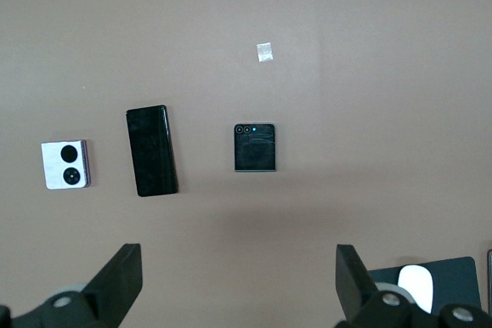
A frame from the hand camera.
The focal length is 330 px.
Query: Give the distance from the end effector fingertips to the black phone near (255, 146). No need to be exact.
Result: The black phone near (255, 146) is located 404 mm from the end effector's fingertips.
